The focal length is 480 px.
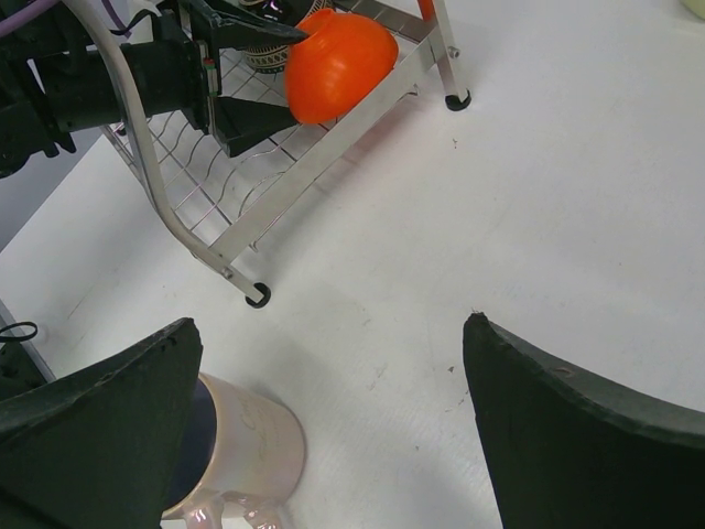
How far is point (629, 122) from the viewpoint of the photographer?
1.237 feet

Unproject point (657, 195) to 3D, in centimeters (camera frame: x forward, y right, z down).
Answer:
(34.5, 21.6, -4.9)

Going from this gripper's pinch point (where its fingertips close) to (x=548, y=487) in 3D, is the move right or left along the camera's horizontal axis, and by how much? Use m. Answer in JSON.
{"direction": "right", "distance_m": 0.044}

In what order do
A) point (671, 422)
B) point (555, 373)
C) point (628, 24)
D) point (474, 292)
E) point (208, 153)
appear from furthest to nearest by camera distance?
point (208, 153) > point (628, 24) > point (474, 292) > point (555, 373) > point (671, 422)

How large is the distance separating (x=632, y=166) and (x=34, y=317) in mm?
621

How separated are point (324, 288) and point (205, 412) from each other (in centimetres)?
16.8

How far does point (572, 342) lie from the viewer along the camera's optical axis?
32.2 centimetres

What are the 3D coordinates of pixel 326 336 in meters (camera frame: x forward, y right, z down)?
(0.389, -0.022, 0.059)

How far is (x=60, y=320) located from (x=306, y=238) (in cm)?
30.9

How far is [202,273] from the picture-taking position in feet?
1.54

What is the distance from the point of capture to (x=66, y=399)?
0.08 m

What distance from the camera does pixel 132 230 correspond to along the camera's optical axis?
54.0 centimetres

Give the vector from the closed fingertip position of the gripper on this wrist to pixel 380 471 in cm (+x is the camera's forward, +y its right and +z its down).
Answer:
(17.9, 2.6, 12.4)

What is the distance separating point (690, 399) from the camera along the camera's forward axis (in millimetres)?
285

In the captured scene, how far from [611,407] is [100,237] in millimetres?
591

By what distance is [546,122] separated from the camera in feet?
1.33

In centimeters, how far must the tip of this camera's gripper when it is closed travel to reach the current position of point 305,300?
26.6

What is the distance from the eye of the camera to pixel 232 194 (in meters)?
0.47

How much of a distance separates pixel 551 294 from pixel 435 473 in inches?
5.79

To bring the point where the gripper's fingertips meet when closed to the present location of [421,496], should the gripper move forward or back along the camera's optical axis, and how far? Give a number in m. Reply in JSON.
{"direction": "forward", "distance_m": 0.164}

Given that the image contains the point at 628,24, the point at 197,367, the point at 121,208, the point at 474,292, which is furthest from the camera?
the point at 121,208

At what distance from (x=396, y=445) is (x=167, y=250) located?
1.046ft

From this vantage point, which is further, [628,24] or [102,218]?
[102,218]

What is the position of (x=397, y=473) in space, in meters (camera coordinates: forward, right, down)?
(0.324, 0.030, 0.143)

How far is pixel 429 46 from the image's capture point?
0.39 meters

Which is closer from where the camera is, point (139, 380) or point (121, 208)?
point (139, 380)

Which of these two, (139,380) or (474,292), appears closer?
(139,380)
